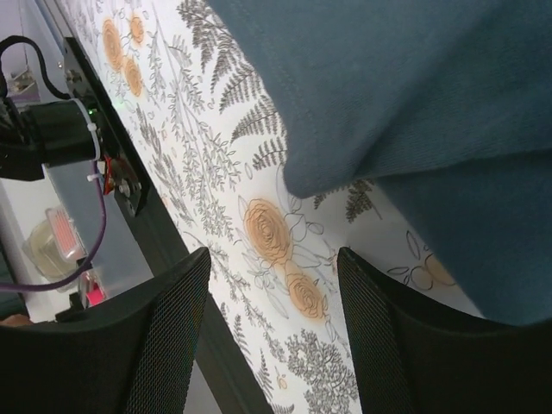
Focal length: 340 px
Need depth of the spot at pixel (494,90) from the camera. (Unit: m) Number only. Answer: 0.072
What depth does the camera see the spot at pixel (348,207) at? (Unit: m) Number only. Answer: 0.143
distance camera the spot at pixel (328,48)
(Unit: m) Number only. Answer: 0.099
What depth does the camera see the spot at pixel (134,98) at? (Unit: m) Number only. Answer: 0.277
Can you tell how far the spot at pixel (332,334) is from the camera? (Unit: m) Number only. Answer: 0.178
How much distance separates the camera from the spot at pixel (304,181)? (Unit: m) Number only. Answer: 0.123
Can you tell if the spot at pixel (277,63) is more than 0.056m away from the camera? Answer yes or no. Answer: Yes.
